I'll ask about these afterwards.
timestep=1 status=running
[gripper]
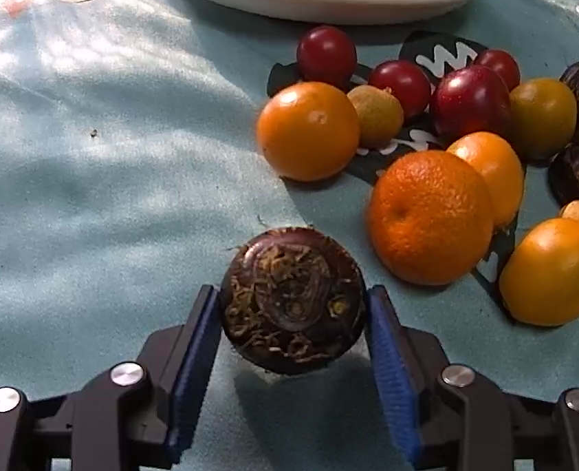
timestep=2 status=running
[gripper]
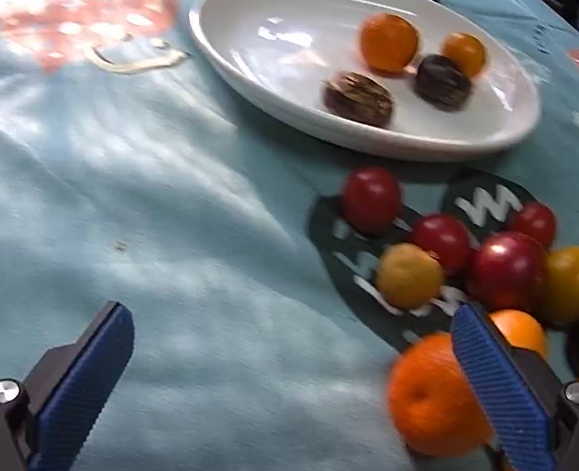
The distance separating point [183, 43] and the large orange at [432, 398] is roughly 27.6 cm.
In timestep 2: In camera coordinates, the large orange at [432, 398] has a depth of 12.5 cm.
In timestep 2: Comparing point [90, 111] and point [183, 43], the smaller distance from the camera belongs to point [90, 111].
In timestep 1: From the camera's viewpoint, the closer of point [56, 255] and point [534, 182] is point [56, 255].
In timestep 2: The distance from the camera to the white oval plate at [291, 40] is 29.4 cm.
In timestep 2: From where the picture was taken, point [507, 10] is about 45.4 cm away.
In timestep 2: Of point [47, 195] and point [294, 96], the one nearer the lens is point [47, 195].
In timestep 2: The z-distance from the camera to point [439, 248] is 18.0 cm.
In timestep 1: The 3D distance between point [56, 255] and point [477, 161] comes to 16.1 cm.
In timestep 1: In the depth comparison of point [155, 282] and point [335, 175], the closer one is point [155, 282].
